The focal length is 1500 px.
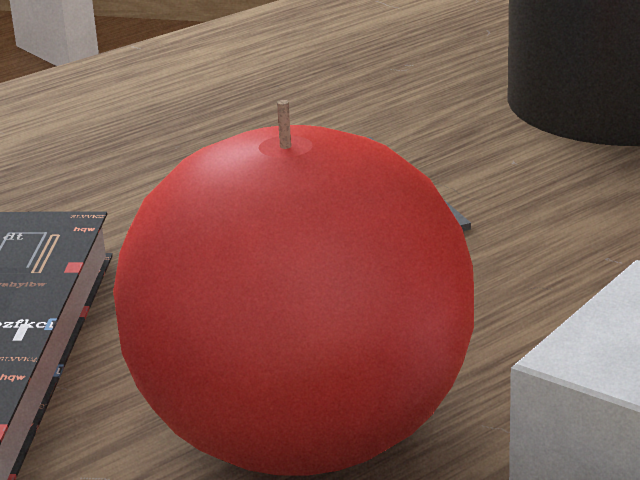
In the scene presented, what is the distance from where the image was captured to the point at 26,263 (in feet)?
1.330

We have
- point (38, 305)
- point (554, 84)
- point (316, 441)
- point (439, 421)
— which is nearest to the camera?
point (316, 441)

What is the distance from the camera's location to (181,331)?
304mm

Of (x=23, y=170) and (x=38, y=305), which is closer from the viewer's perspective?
(x=38, y=305)

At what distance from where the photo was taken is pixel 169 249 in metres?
0.308

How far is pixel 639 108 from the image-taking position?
19.05 inches

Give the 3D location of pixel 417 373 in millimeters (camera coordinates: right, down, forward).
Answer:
(20, 28, 310)

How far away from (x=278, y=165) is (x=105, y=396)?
92 millimetres

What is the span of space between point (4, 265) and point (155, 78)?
0.576 feet

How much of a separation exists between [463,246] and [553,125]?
18.6 centimetres

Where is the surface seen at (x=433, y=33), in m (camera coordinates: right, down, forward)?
(0.045, -0.082, 0.595)

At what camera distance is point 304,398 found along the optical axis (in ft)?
0.987

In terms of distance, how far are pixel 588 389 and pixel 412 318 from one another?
4.3 centimetres

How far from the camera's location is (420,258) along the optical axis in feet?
1.010

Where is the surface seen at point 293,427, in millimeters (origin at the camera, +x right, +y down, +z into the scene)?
(-5, 38, 305)

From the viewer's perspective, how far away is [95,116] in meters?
0.535

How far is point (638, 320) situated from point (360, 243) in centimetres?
5.8

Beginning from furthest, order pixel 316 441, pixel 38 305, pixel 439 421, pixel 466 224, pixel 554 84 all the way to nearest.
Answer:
pixel 554 84, pixel 466 224, pixel 38 305, pixel 439 421, pixel 316 441

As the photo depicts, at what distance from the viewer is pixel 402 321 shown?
11.94 inches

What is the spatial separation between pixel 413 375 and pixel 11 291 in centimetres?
13.1

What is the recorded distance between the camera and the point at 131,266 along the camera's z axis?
317mm

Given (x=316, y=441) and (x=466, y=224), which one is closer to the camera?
(x=316, y=441)
